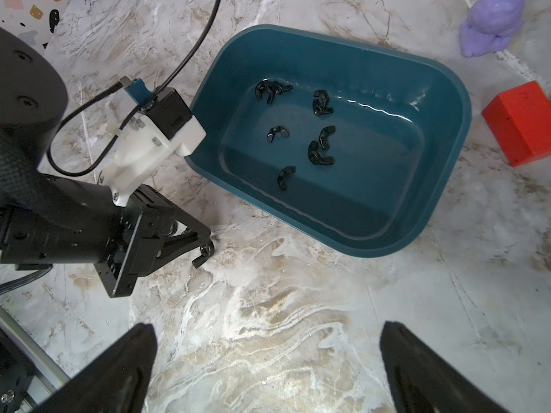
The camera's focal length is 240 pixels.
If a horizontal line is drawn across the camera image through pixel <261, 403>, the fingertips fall above it.
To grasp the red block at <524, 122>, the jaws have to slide right.
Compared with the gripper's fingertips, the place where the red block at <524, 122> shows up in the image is higher.
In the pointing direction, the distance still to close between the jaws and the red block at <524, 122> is 142 mm.
